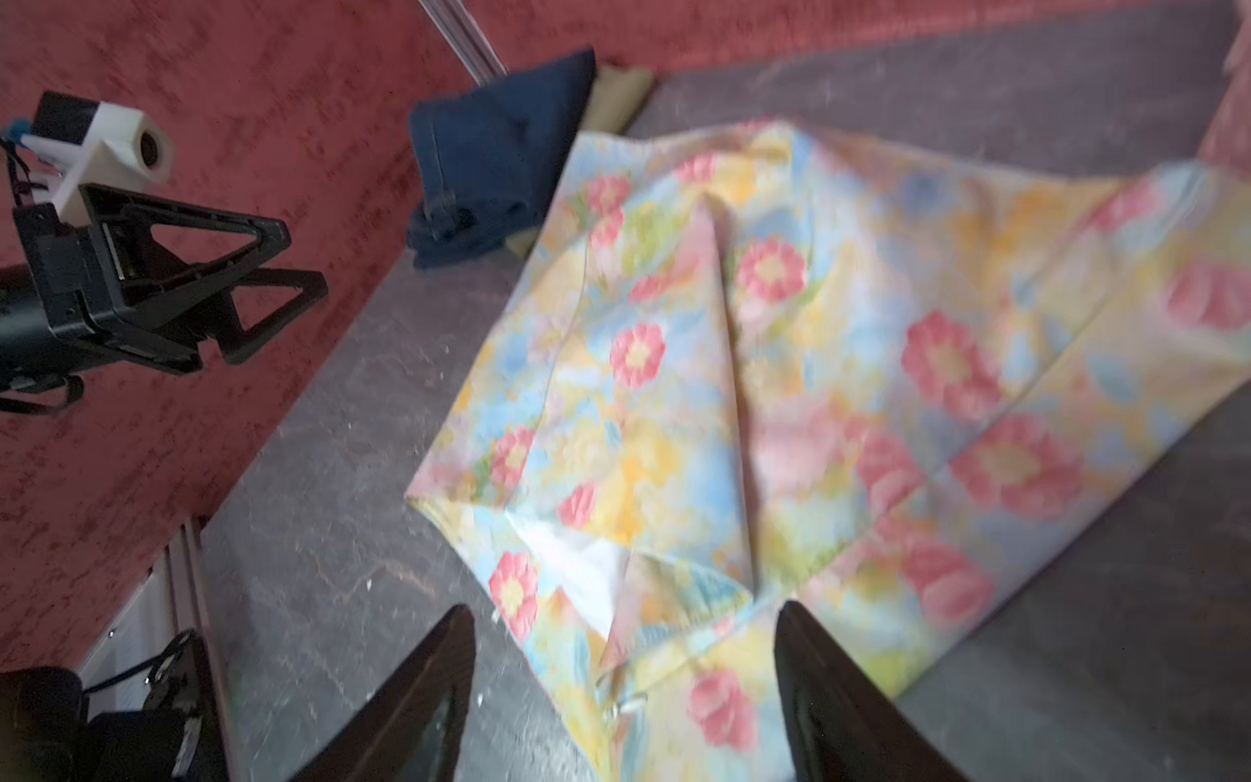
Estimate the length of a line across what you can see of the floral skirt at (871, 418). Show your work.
Actual size ≈ 42.8 cm
Edges: (629, 140), (1018, 587)
Apparent size = √((1018 − 629)² + (587 − 140)²) = 593 px
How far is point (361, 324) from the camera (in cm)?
59.3
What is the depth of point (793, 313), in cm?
27.6
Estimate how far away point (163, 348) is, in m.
0.243
